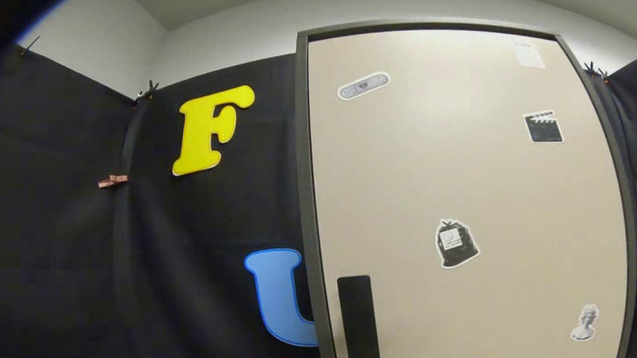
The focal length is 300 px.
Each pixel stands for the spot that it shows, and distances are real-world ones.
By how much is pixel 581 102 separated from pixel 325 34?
0.34 metres

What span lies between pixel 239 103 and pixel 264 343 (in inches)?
30.43

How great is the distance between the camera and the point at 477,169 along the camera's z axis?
0.26 meters

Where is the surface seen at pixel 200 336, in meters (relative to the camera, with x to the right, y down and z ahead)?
(-0.340, 0.447, 0.643)

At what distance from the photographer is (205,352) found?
0.63 meters

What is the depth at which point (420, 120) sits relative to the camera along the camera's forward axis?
28.8 cm

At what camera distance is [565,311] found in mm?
186

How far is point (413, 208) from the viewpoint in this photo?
0.862 ft

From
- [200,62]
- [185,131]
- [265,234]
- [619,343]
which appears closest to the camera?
[619,343]

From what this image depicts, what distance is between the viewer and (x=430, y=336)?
221 millimetres

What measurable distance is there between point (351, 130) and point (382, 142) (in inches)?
1.46

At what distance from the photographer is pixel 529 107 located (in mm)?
260

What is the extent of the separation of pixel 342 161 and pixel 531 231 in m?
0.20

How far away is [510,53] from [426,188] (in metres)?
0.24

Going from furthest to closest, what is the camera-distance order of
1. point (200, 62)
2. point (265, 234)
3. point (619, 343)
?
1. point (200, 62)
2. point (265, 234)
3. point (619, 343)

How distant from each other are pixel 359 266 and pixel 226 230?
1.832 ft

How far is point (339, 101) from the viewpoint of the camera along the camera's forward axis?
321 millimetres

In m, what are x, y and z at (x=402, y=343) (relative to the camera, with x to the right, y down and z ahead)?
(0.074, 0.173, 0.227)

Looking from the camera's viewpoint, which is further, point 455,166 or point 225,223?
point 225,223

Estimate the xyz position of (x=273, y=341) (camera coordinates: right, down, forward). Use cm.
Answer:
(-13.0, 44.1, 62.1)

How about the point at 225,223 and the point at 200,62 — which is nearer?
the point at 225,223

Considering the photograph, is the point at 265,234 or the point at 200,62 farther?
the point at 200,62

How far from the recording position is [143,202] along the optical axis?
0.81m
